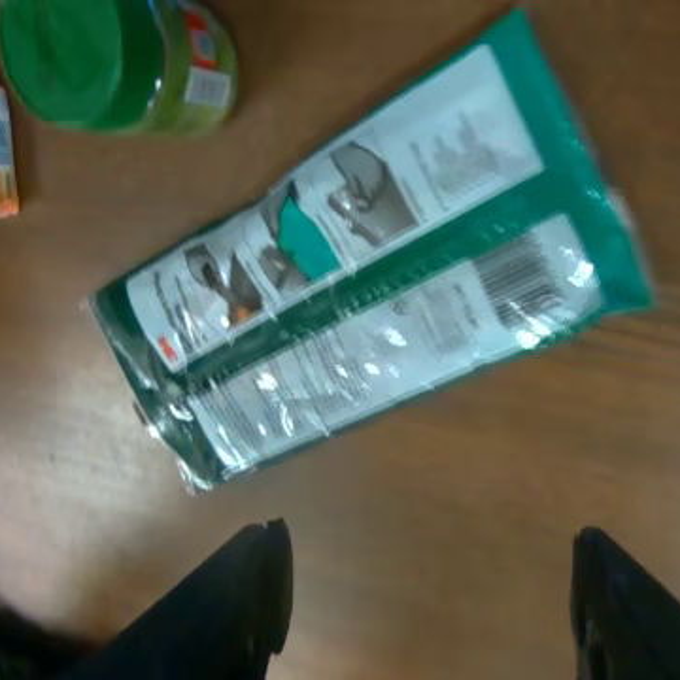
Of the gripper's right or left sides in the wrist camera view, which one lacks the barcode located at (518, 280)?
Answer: left
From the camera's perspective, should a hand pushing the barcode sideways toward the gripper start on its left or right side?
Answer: right
